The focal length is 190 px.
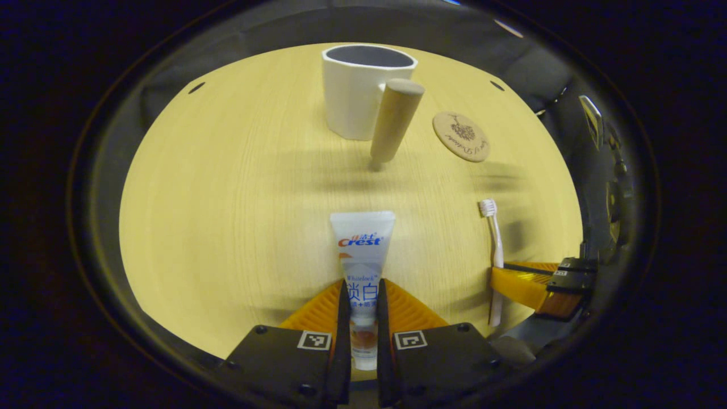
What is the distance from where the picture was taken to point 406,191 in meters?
0.174

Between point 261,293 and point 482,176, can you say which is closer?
point 261,293

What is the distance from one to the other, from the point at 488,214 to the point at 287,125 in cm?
26.2

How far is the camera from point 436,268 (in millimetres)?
157

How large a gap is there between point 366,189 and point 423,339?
0.144 metres

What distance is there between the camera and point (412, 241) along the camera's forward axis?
0.161m

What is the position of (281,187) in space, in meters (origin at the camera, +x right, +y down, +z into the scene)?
(-0.078, -0.025, 0.162)

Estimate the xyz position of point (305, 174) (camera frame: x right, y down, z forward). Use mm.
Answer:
(-56, -40, 168)

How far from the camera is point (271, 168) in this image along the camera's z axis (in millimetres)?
166

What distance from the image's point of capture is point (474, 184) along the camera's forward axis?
18.8 centimetres

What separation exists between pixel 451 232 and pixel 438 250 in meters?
0.027

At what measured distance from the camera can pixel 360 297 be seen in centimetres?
11.8

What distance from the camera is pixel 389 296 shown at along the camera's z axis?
0.376ft

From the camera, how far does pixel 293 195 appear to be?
0.528 feet

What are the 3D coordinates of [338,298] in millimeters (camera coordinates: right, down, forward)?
(-17, 70, 113)

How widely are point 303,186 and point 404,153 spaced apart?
112 millimetres

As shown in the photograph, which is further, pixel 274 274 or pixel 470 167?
pixel 470 167

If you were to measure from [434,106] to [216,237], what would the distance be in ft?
1.120

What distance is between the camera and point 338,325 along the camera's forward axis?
0.264 ft
